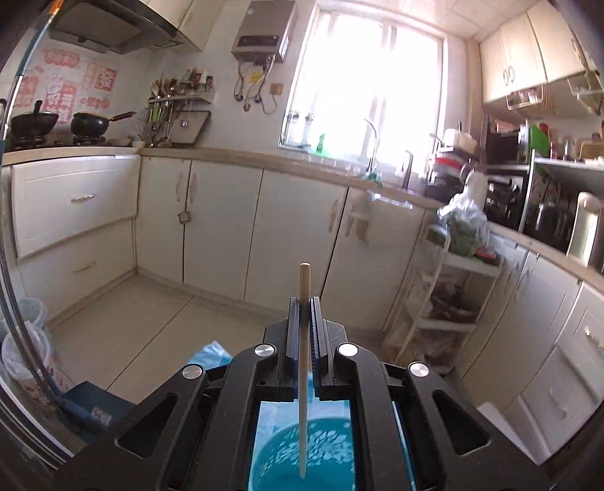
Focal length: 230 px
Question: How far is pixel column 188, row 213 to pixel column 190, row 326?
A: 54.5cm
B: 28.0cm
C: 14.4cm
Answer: A

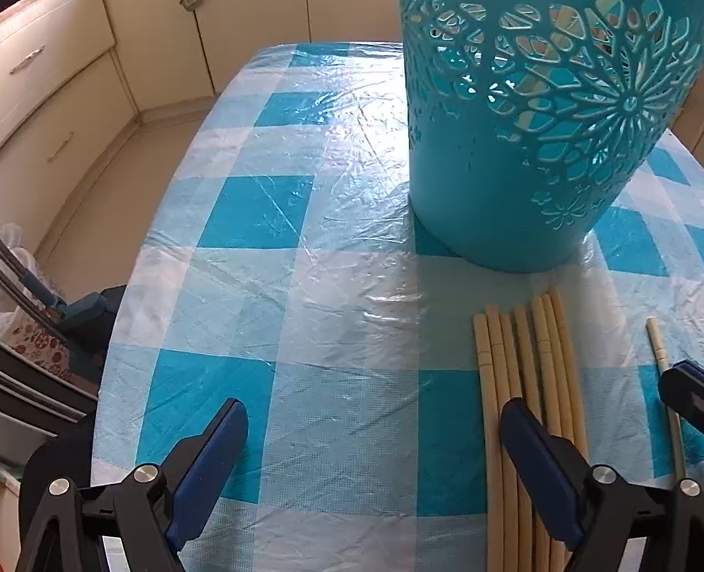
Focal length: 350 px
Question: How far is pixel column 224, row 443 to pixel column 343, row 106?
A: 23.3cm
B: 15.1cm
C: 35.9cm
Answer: A

